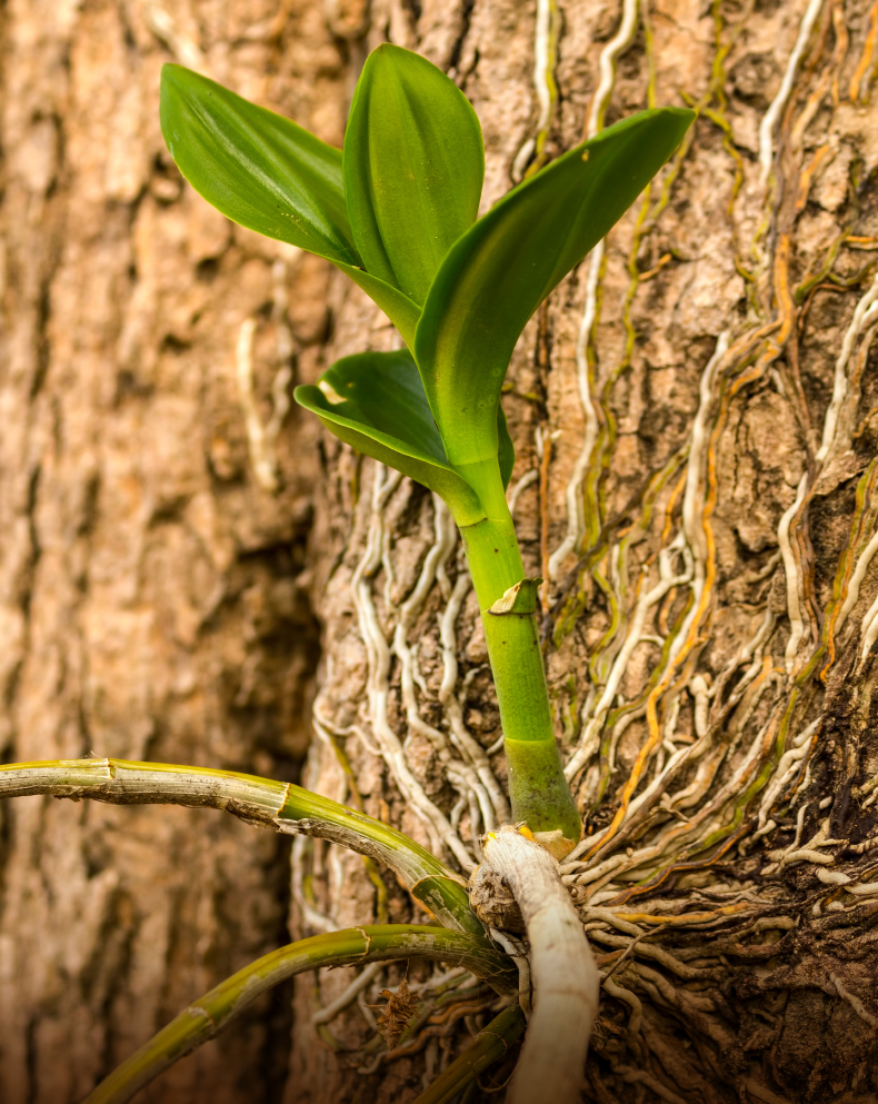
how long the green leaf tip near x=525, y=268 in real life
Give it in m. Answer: 0.072
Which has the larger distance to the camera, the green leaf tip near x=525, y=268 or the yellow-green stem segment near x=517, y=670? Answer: yellow-green stem segment
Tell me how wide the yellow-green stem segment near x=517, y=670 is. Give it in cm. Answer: 1.1
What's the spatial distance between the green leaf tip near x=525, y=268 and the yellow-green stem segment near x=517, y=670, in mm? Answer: 85
